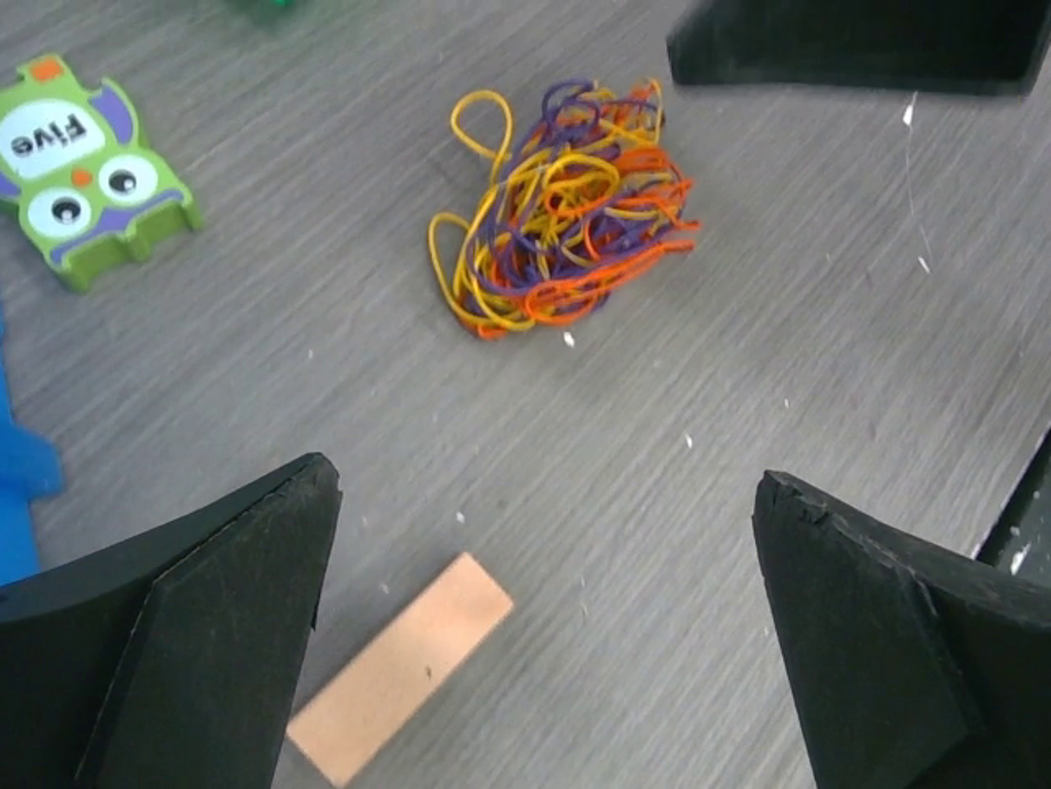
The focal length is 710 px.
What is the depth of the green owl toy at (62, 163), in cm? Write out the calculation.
Real size ≈ 6.4 cm
Endpoints: (11, 87), (127, 260)
Apparent size = √((127 − 11)² + (260 − 87)²) = 208 px
Distance from the camera = focal length × real size / apparent size = 710 × 6.4 / 208 = 21.8 cm
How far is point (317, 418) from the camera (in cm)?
24.6
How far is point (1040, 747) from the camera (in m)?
0.063
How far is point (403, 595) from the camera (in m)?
0.239
